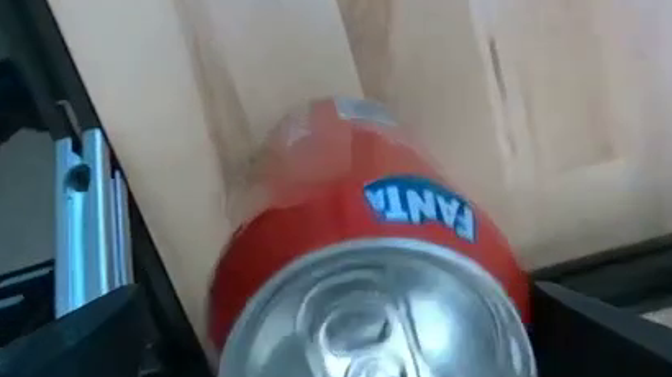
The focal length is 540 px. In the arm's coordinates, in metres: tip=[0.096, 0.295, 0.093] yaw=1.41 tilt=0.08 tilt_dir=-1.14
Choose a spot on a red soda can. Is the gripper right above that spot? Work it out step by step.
Red soda can: pixel (372, 338)
Going straight down, the gripper lands at: (346, 314)
Gap right in the image ≈ 0.004 m
Gap up in the image ≈ 0.007 m, after correcting for the viewing angle (in raw pixels, the point is below the landing spot)
Image right, in the arm's axes = (cos(yaw), sin(yaw)) = (cos(1.41), sin(1.41)) = (0.160, 0.987)
Image up, in the arm's axes = (-sin(yaw), cos(yaw)) = (-0.987, 0.160)
Move = gap right × image right + gap up × image up = 0.004 × (0.160, 0.987) + 0.007 × (-0.987, 0.160) = (-0.006, 0.005) m
Goal = tip + move = (0.096, 0.295) + (-0.006, 0.005) = (0.090, 0.300) m
Length of the move = √((-0.006)² + 0.005²) = 0.008 m
Lined up (within 0.02 m)? 0.008 < 0.02, so yes
